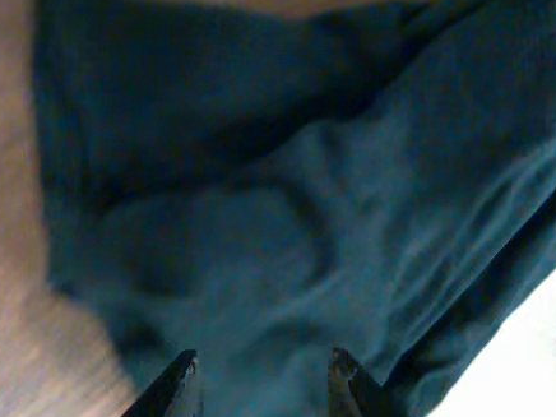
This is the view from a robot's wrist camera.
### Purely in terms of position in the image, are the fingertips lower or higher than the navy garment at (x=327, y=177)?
lower

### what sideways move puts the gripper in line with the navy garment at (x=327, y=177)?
2.5 centimeters right

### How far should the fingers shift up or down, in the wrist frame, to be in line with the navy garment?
1.4 centimeters up

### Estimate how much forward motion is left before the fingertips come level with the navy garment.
9.1 centimeters

